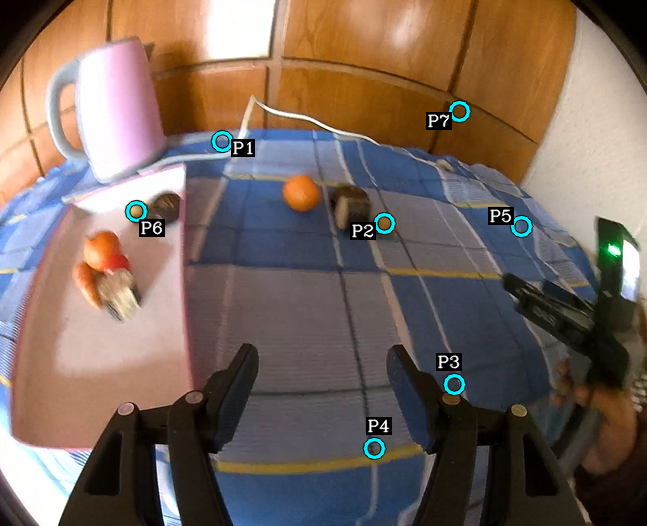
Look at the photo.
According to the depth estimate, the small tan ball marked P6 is 21 centimeters from the camera.
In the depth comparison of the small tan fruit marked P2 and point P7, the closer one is the small tan fruit marked P2.
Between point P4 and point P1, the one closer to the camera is point P4.
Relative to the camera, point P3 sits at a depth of 16 centimeters.
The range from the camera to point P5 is 33 centimeters.
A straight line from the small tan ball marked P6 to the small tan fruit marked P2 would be 27 centimeters long.
